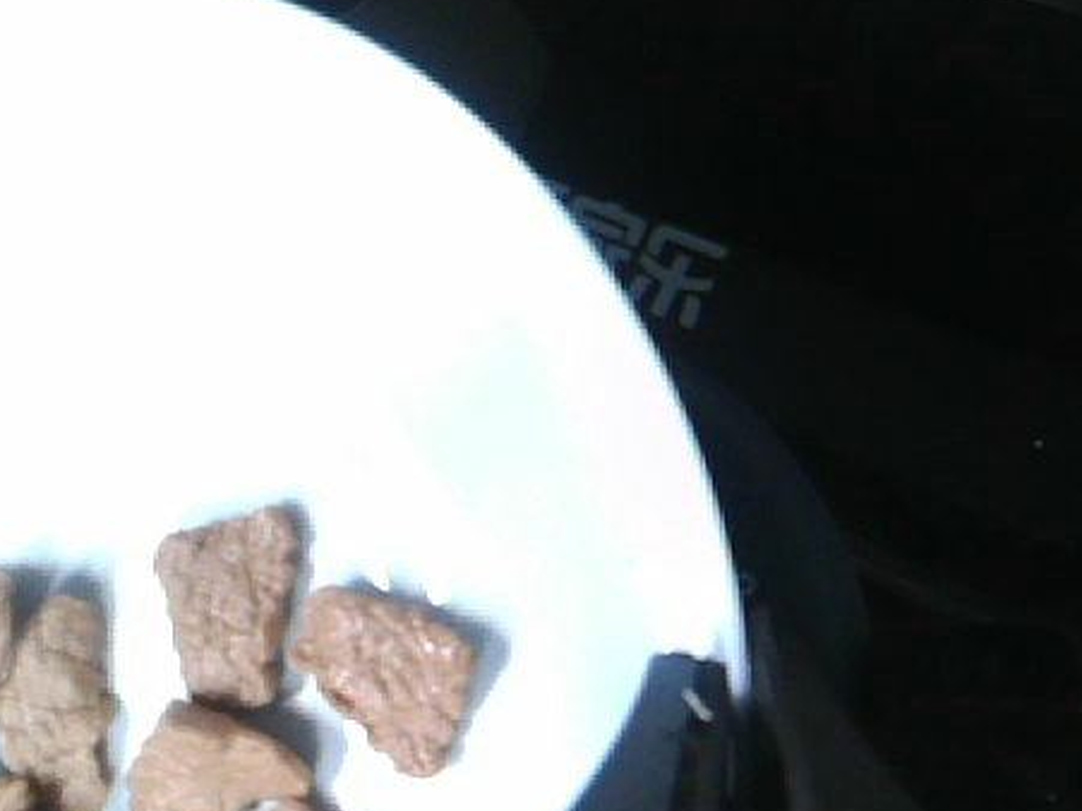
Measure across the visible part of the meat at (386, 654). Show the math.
Real span ≈ 1.5 cm
Opposite edges: (363, 725), (404, 602)
Apparent span = sqrt((404 - 363)^2 + (725 - 602)^2) = 130 px
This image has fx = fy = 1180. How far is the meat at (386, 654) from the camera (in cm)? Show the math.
Distance = focal length * real span / apparent span = 1180 * 1.5 / 130 = 13.6 cm
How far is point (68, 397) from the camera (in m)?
0.156
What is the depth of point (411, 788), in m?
0.144
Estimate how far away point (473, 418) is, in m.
0.138
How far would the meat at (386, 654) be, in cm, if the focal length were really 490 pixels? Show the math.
Distance = focal length * real span / apparent span = 490 * 1.5 / 130 = 5.7 cm
